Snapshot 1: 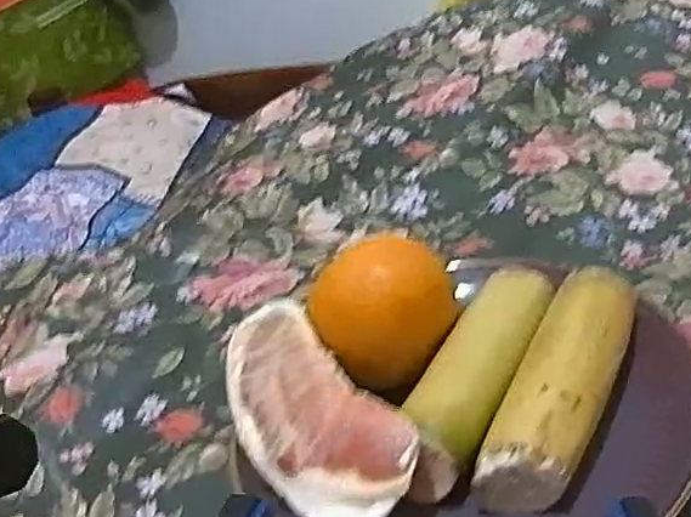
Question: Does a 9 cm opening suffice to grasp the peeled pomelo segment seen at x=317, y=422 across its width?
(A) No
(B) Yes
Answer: (B) Yes

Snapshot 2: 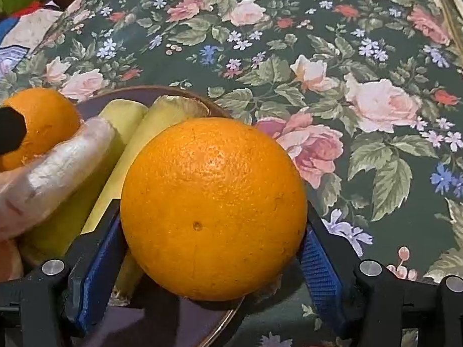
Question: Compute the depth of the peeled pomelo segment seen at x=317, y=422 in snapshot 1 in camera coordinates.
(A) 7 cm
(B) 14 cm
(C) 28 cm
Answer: (C) 28 cm

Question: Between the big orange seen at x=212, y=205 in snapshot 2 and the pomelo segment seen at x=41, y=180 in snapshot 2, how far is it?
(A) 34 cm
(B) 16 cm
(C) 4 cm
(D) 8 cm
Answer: (D) 8 cm

